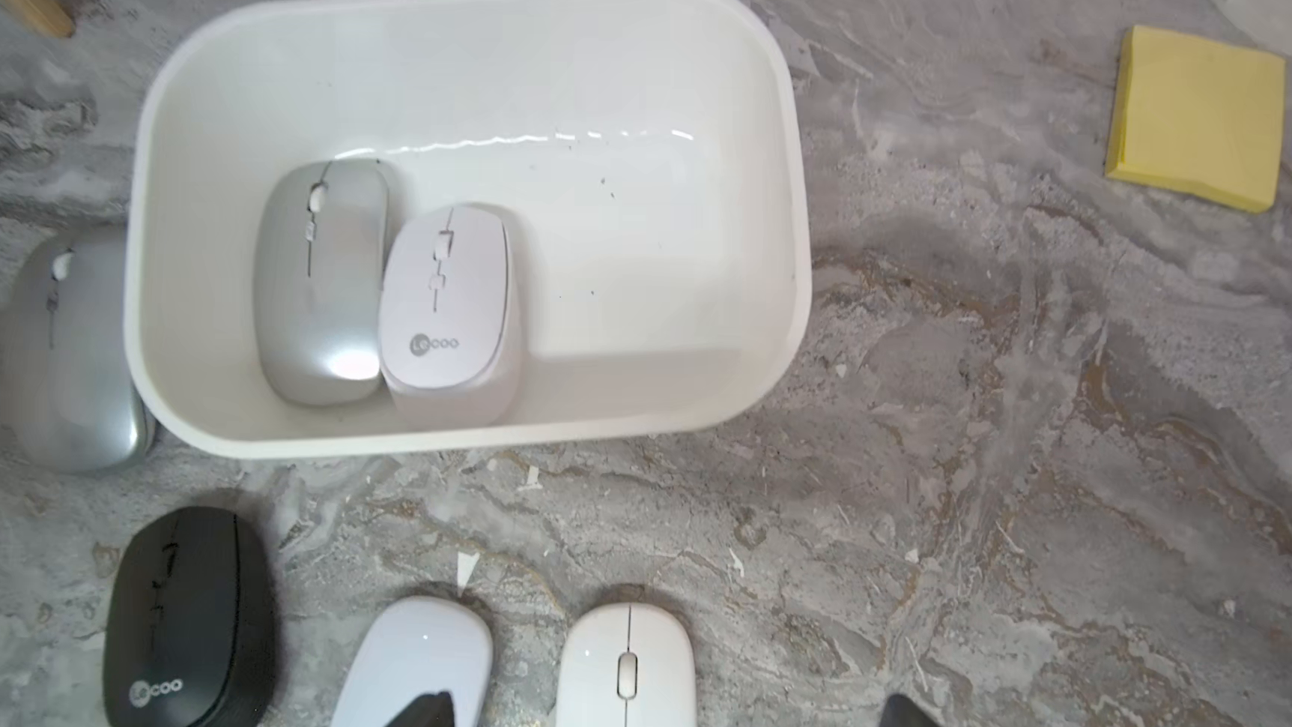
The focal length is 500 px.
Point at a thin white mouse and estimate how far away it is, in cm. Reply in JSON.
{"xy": [418, 651], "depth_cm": 21.3}
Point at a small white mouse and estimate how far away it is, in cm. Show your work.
Position in the image: (446, 300)
Opposite edges: (378, 324), (519, 310)
Size in the image = √((519 − 378)² + (324 − 310)²) = 142 px
Real size ≈ 6.1 cm
Distance = focal length × real size / size in the image = 500 × 6.1 / 142 = 21.5 cm
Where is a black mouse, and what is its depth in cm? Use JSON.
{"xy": [189, 634], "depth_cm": 20.4}
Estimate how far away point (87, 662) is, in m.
0.230
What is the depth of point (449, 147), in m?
0.253
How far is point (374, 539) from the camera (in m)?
0.237
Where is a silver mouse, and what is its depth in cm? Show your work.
Position in the image: (317, 279)
Opposite edges: (311, 405), (325, 163)
Size in the image = √((325 − 311)² + (405 − 163)²) = 242 px
Real size ≈ 10.7 cm
Distance = focal length × real size / size in the image = 500 × 10.7 / 242 = 22.1 cm
